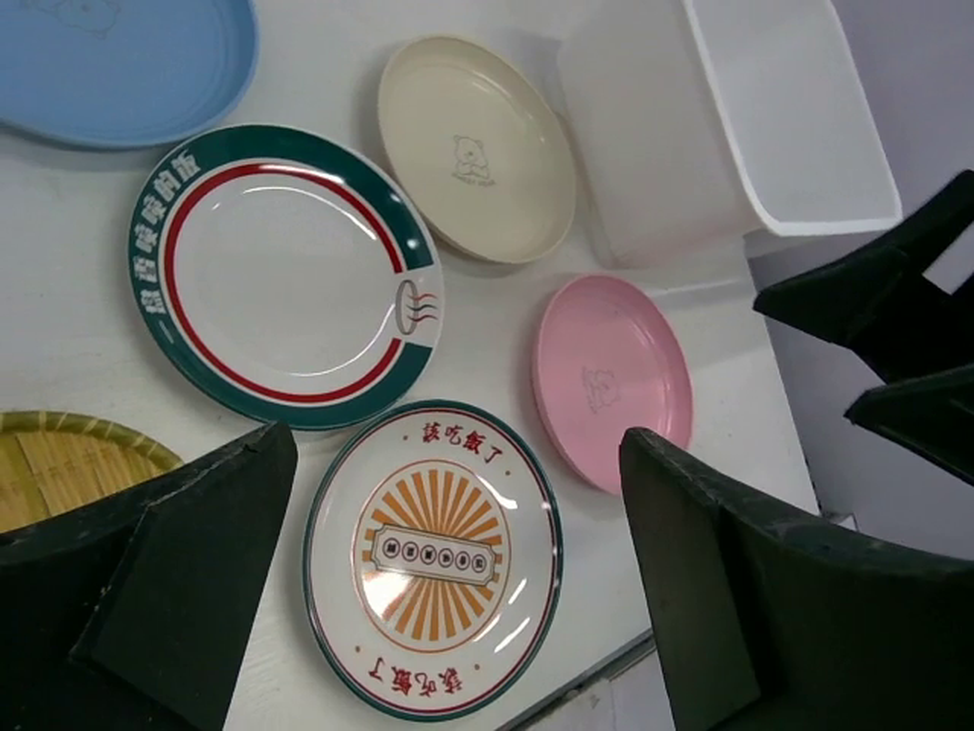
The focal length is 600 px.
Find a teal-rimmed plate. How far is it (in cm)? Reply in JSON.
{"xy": [285, 273], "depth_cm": 38.2}
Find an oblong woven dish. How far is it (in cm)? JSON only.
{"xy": [63, 460], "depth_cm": 28.2}
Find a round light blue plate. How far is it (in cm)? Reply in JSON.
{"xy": [96, 72], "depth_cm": 33.7}
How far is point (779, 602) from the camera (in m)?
0.070
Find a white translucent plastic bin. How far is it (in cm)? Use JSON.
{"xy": [722, 121], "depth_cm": 43.3}
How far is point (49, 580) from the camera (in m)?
0.066
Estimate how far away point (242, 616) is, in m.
0.119
